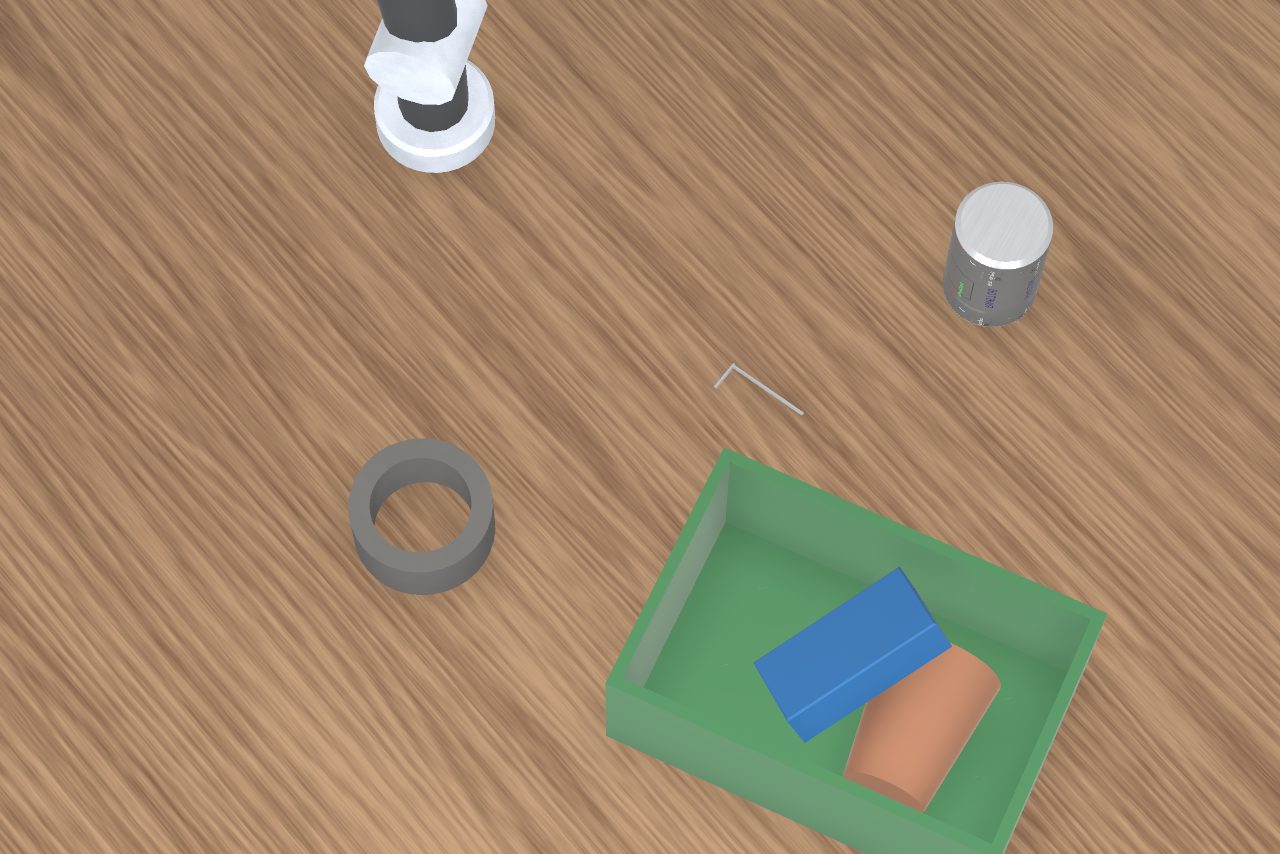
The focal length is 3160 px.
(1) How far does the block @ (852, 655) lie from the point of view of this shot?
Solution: 7.4 feet
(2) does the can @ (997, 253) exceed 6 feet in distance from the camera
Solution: Yep
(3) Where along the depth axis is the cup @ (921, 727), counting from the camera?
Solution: 7.4 feet
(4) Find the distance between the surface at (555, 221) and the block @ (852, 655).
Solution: 1.5 feet
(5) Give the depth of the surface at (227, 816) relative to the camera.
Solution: 7.6 feet
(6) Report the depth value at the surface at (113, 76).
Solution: 8.4 feet
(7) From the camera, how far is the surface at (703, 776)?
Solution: 7.6 feet
